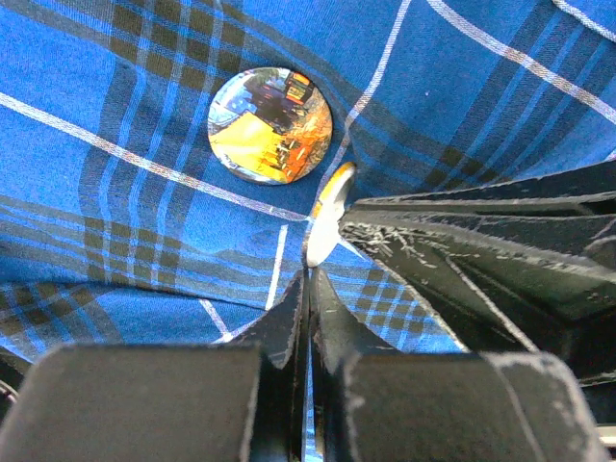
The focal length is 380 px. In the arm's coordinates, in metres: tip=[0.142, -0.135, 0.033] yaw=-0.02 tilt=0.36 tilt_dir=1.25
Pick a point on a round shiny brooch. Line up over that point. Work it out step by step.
Round shiny brooch: pixel (269, 125)
Spot straight below the gripper: (305, 253)
Error right in the picture: about -0.011 m
Error up in the picture: about 0.058 m
Picture right, in the arm's axes = (cos(yaw), sin(yaw)) = (cos(-0.02), sin(-0.02)) = (1.000, -0.020)
Picture up, in the arm's axes = (-sin(yaw), cos(yaw)) = (0.020, 1.000)
Move = error right * picture right + error up * picture up = -0.011 * (1.000, -0.020) + 0.058 * (0.020, 1.000) = (-0.010, 0.058) m
Goal = tip + move = (0.142, -0.135) + (-0.010, 0.058) = (0.132, -0.077) m
Length of the move = sqrt((-0.010)^2 + 0.058^2) = 0.059 m
Lined up to begin with (within 0.02 m)? 0.059 >= 0.02, so no
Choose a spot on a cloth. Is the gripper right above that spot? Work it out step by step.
Cloth: pixel (115, 212)
Spot straight below the gripper: (305, 253)
Error right in the picture: about -0.072 m
Error up in the picture: about 0.027 m
Picture right, in the arm's axes = (cos(yaw), sin(yaw)) = (cos(-0.02), sin(-0.02)) = (1.000, -0.020)
Picture up, in the arm's axes = (-sin(yaw), cos(yaw)) = (0.020, 1.000)
Move = error right * picture right + error up * picture up = -0.072 * (1.000, -0.020) + 0.027 * (0.020, 1.000) = (-0.071, 0.028) m
Goal = tip + move = (0.142, -0.135) + (-0.071, 0.028) = (0.071, -0.107) m
Length of the move = sqrt((-0.071)^2 + 0.028^2) = 0.076 m
Lined up (within 0.02 m)? 0.076 >= 0.02, so no
